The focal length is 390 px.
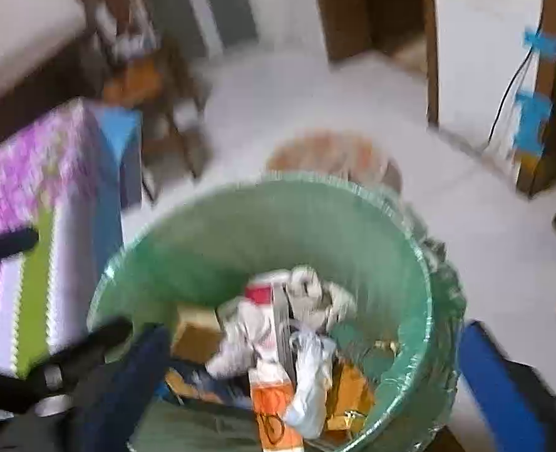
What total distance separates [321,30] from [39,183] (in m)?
1.942

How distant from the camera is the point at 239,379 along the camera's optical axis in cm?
33.6

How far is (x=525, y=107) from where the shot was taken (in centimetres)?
94.2

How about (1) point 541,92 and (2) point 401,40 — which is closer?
(1) point 541,92

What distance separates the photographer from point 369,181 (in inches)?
50.23

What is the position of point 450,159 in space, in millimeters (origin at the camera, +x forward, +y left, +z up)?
(1336, -648, 252)

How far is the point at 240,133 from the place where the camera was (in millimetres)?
1781

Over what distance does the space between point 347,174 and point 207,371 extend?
1.112 meters

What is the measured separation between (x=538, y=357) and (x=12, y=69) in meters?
2.040

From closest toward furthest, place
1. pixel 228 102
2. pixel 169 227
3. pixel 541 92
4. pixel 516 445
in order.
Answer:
pixel 516 445 < pixel 169 227 < pixel 541 92 < pixel 228 102

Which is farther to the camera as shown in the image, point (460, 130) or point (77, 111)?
point (460, 130)

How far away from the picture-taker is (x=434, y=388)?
176 mm

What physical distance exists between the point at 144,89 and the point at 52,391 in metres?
1.413

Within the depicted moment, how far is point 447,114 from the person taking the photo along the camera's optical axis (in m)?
1.355

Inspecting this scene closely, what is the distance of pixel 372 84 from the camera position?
1.835 m

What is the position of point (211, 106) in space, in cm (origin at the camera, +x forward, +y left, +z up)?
(204.2, 37.3, 65.5)

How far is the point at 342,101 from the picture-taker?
1.772 m

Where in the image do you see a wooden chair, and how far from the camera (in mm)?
(139, 73), 1487 mm
